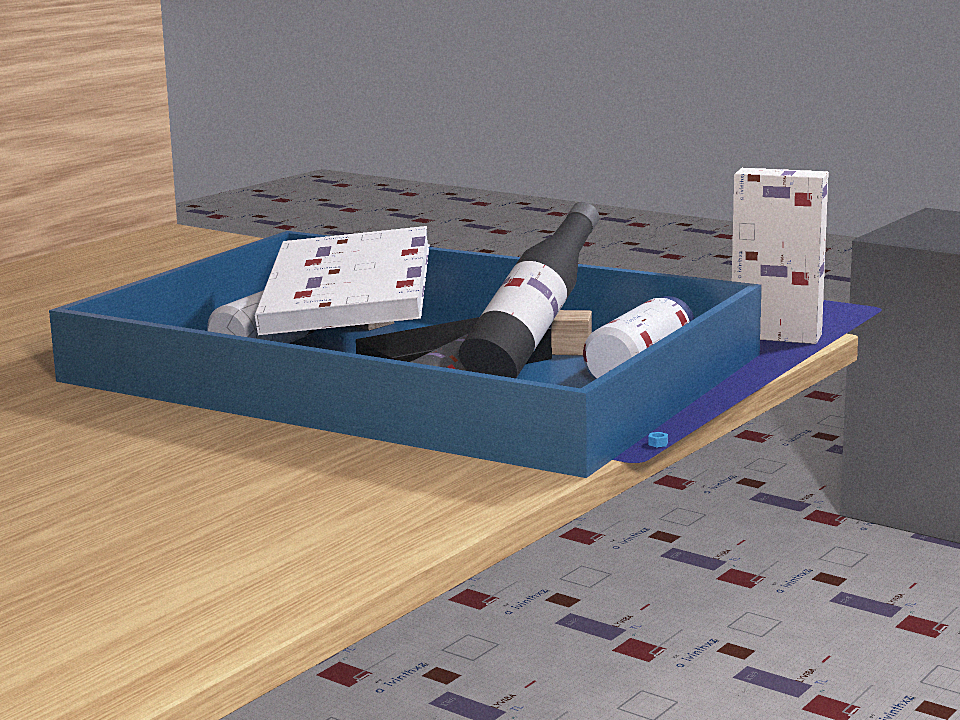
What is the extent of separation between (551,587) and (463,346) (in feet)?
6.35

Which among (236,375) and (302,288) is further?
(302,288)

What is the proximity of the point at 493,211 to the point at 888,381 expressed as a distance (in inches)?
138.96

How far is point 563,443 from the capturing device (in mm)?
1418

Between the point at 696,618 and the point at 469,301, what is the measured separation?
1.56 m

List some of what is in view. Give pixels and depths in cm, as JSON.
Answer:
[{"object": "bottle", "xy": [528, 299], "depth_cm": 158.0}, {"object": "jar", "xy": [633, 333], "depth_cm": 162.3}]

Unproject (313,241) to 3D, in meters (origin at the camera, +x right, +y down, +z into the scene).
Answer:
(-0.185, -0.132, 1.870)

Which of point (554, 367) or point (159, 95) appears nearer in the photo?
point (554, 367)

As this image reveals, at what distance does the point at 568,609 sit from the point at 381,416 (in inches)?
74.53

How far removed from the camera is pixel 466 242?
21.117 feet

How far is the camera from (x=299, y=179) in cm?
773.9

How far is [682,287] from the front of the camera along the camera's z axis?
1.76 meters

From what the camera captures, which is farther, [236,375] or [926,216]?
[926,216]

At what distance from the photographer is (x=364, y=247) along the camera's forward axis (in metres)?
1.83

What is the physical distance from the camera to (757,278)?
1.78 m

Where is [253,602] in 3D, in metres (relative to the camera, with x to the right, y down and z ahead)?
(-0.161, 0.172, 1.196)

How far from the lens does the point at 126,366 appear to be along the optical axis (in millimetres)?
1651

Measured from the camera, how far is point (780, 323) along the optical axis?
1784mm
